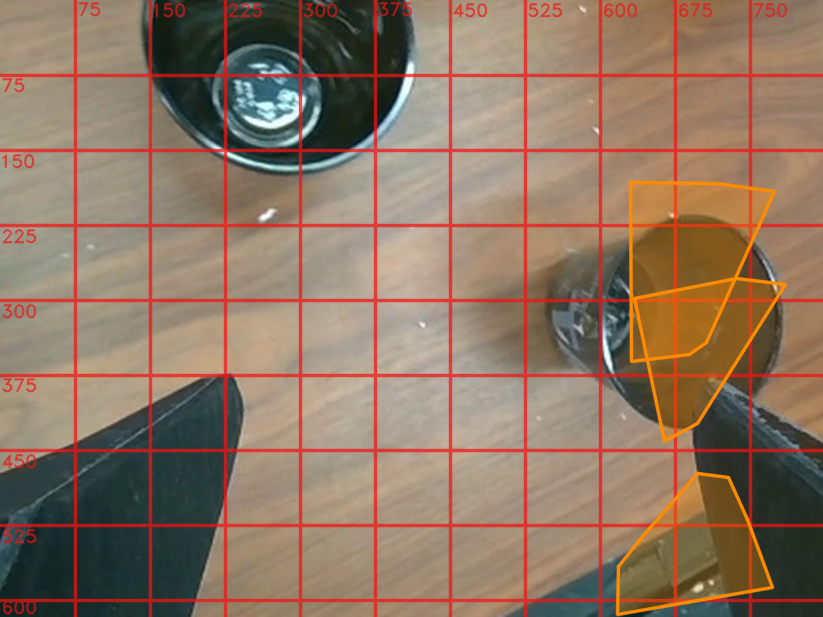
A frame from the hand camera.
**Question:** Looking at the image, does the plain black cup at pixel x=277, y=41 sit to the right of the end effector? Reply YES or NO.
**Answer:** NO

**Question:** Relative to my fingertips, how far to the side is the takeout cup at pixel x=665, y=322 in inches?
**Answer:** right by 3.6 inches

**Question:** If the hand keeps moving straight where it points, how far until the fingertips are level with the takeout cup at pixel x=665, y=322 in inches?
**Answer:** 6.5 inches

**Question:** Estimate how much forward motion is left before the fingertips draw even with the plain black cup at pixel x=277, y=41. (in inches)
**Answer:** 8.7 inches

